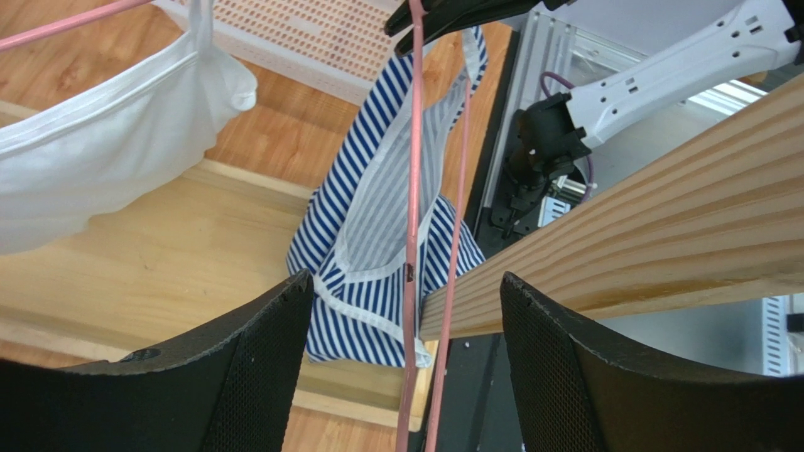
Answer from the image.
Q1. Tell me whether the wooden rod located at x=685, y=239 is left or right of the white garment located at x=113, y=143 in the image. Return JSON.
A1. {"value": "right"}

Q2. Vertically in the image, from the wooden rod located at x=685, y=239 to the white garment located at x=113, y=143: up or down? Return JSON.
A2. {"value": "up"}

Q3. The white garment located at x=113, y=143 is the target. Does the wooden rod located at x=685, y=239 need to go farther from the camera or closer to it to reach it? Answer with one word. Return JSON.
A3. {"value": "farther"}

